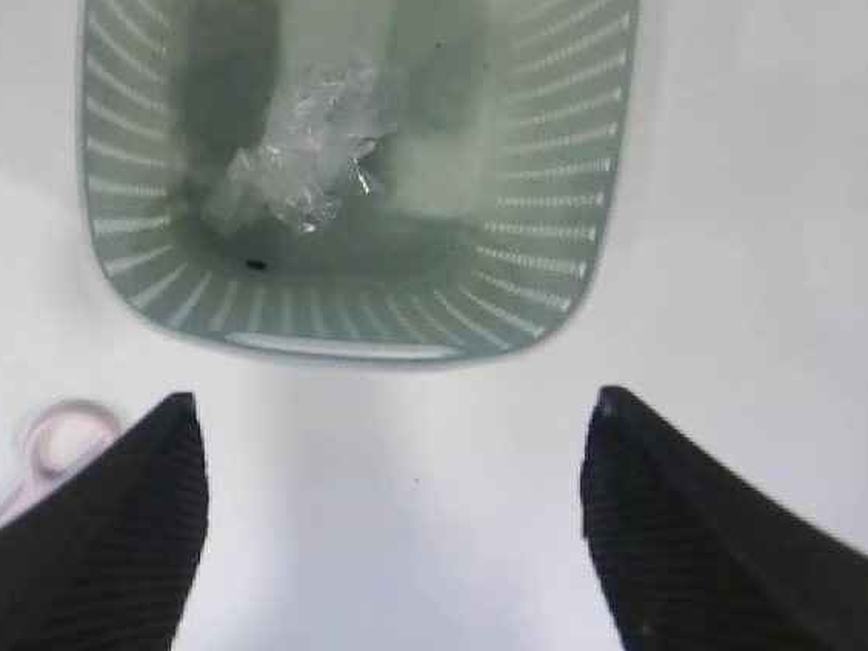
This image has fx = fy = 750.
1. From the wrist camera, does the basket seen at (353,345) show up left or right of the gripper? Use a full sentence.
To grasp the basket seen at (353,345), the jaws have to slide left.
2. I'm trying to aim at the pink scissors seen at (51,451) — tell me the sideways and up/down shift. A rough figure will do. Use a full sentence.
The in-plane displacement between the gripper axis and the pink scissors seen at (51,451) amounts to 0.12 metres left and 0.11 metres down.
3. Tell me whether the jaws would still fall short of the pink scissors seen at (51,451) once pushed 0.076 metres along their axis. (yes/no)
yes
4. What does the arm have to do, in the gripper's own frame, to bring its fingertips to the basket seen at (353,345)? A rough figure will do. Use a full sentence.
The hand-frame displacement from the fingertips to the basket seen at (353,345) is 0.01 metres left, 0.05 metres down and 0.10 metres forward.
